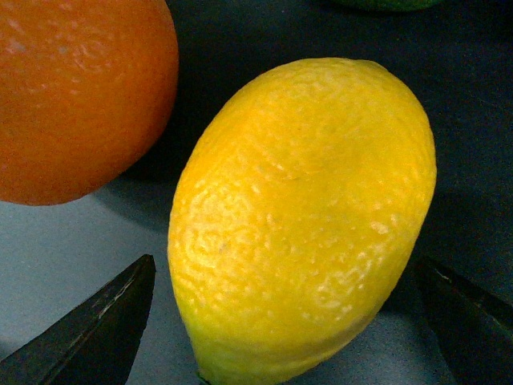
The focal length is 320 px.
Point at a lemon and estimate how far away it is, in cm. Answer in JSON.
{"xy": [303, 196], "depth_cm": 6.5}
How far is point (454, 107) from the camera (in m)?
0.123
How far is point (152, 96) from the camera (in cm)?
9.5
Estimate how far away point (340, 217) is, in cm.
6.4
